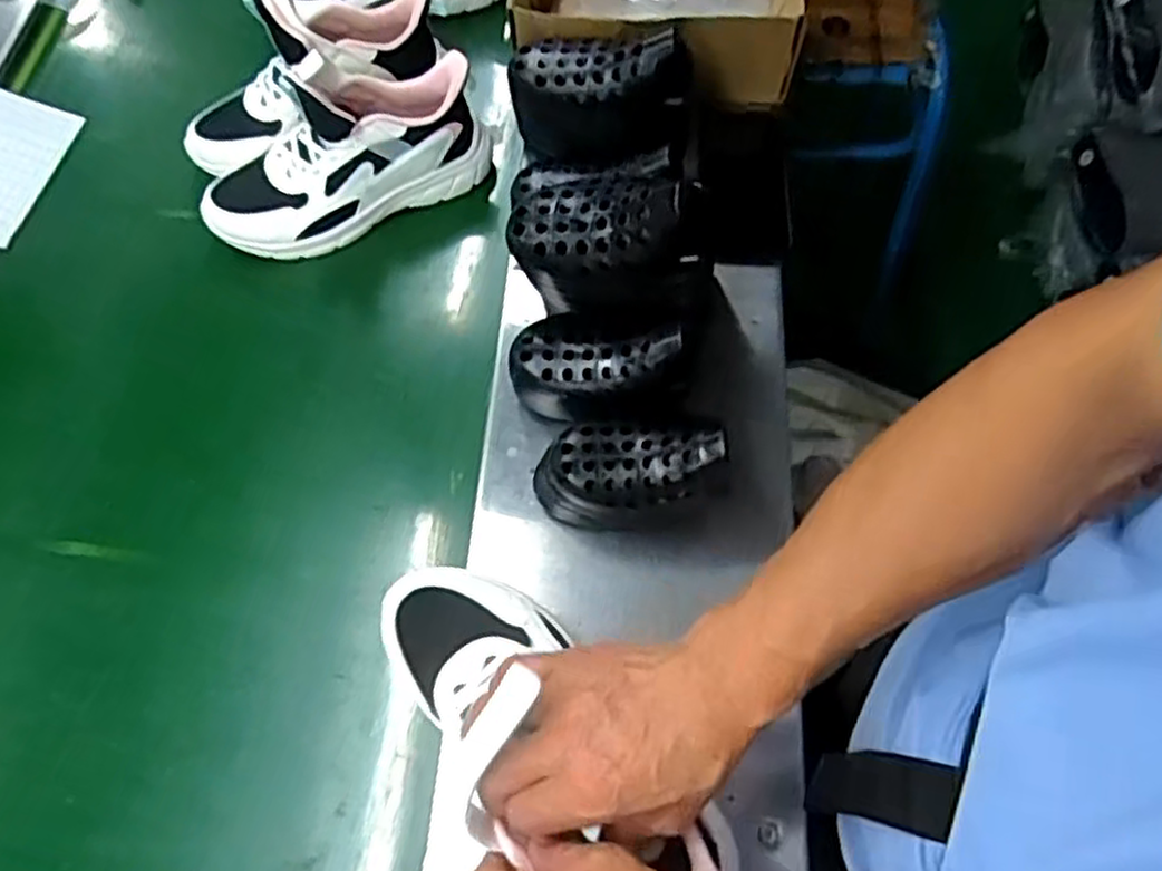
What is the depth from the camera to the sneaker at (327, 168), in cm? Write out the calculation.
Edge pixels: (200, 218), (468, 100)
True size parallel to the image plane ≈ 26.3 cm
Size in pixels = √((468 − 200)² + (218 − 100)²) = 293 px
Focal length ≈ 850 px
Depth = focal length × true size ÷ size in pixels = 850 × 26.3 ÷ 293 = 76.3 cm
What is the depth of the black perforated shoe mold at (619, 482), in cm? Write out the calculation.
Edge pixels: (532, 477), (726, 475)
True size parallel to the image plane ≈ 13.5 cm
Size in pixels = √((726 − 532)² + (477 − 475)²) = 194 px
Depth = focal length × true size ÷ size in pixels = 850 × 13.5 ÷ 194 = 59.1 cm
